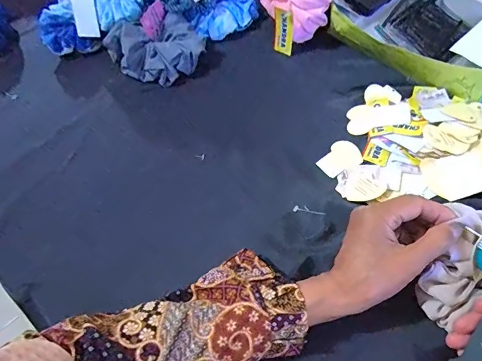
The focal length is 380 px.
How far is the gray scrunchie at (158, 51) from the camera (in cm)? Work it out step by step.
Endpoints: (103, 43), (206, 43)
Physical span: about 14.1 cm
Apparent span = 206 - 103 = 103 px
Depth = focal length * physical span / apparent span = 380 * 14.1 / 103 = 52.0 cm
